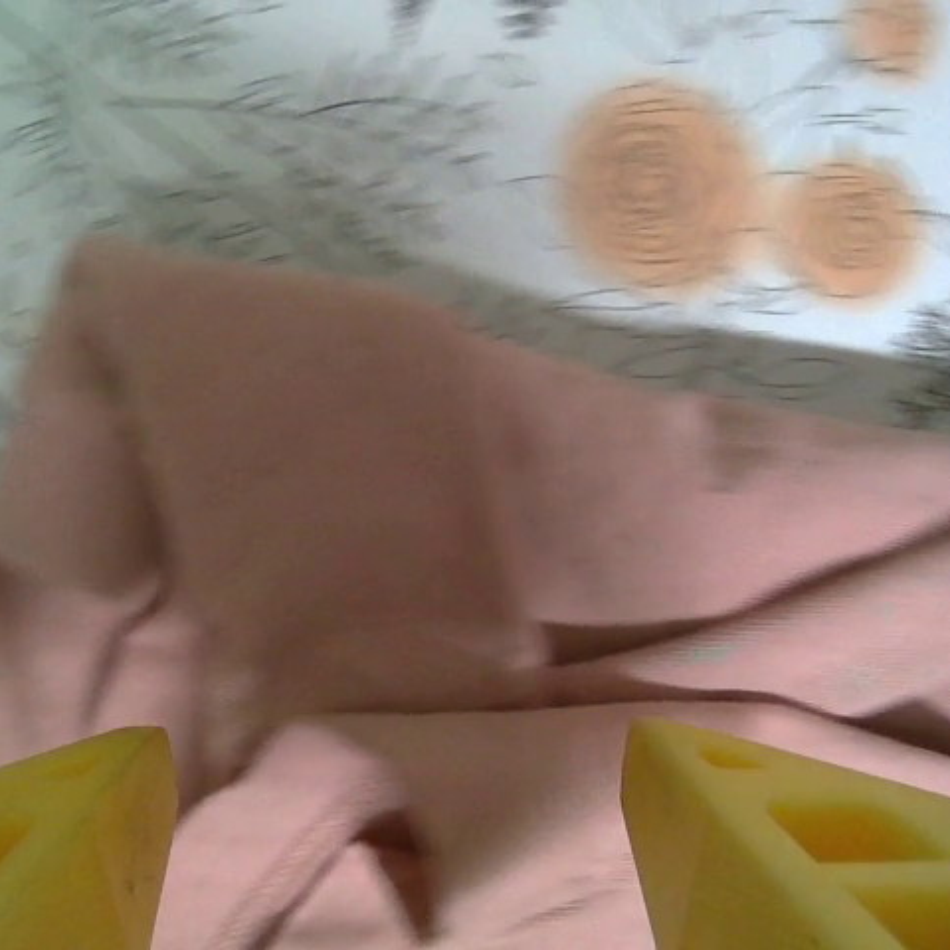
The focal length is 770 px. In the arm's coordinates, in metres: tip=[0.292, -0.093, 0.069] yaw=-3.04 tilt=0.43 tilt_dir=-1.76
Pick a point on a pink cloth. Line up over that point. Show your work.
Pink cloth: at (392, 555)
Spot straight below the gripper: (374, 682)
Offset right in the image ≈ 0.003 m
Offset up in the image ≈ 0.021 m
Image right, in the arm's axes = (cos(yaw), sin(yaw)) = (cos(-3.04), sin(-3.04)) = (-0.995, -0.101)
Image up, in the arm's axes = (-sin(yaw), cos(yaw)) = (0.101, -0.995)
Move = offset right · image right + offset up · image up = 0.003 · (-0.995, -0.101) + 0.021 · (0.101, -0.995) = (-0.001, -0.021) m
New position = tip + move = (0.292, -0.093) + (-0.001, -0.021) = (0.291, -0.114) m
Distance to move = √((-0.001)² + (-0.021)²) = 0.021 m
Already lined up (within 0.02 m)? 0.021 ≥ 0.02, so no
